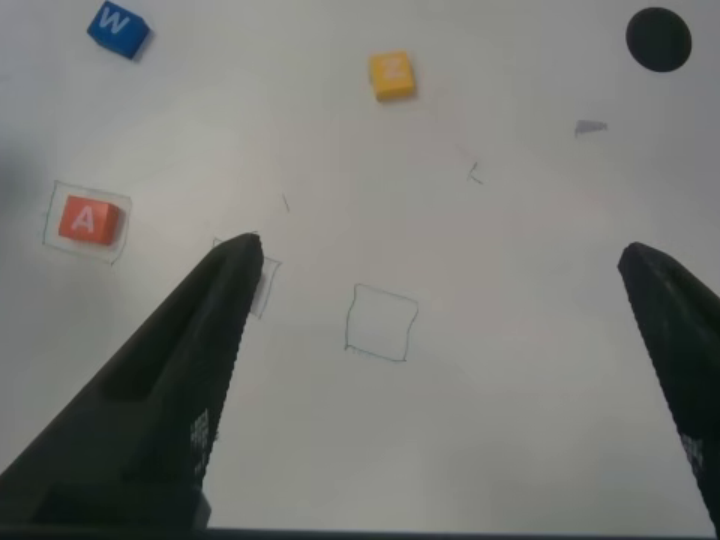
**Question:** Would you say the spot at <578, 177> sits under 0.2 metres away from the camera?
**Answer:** no

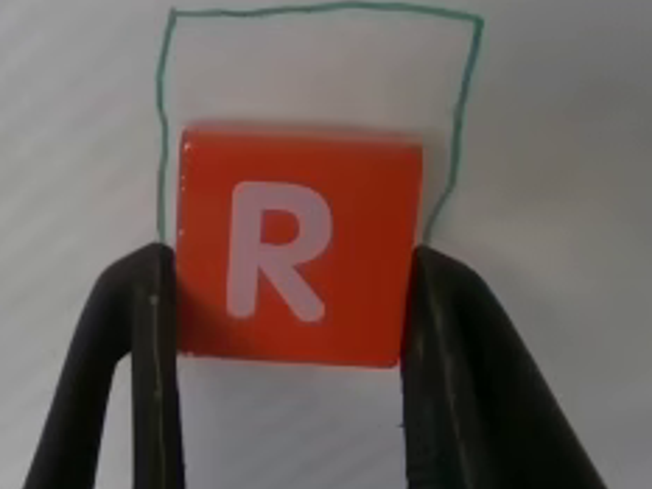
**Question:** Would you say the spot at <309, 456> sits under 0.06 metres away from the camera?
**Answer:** no

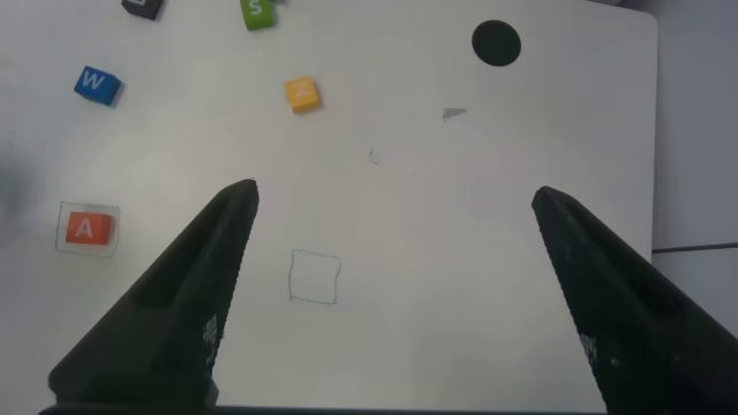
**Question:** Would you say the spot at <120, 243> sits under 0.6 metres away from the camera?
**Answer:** yes

